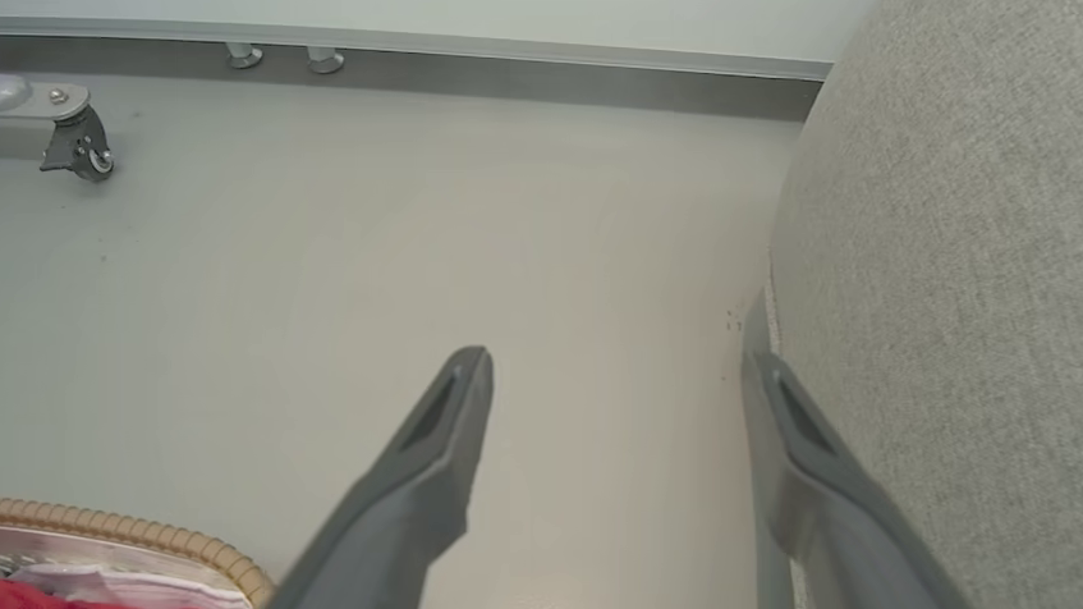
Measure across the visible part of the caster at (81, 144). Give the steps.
True size ≈ 6.6 cm
Opposite edges: (75, 175), (90, 106)
Apparent size = sqrt((90 - 75)^2 + (175 - 106)^2) = 71 px
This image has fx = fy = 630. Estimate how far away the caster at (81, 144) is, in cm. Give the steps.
Depth = focal length * true size / apparent size = 630 * 6.6 / 71 = 58.6 cm
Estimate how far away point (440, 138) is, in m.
0.625
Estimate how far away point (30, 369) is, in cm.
47.7
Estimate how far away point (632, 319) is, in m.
0.504
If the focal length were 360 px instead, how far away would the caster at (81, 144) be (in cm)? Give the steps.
Depth = focal length * true size / apparent size = 360 * 6.6 / 71 = 33.5 cm
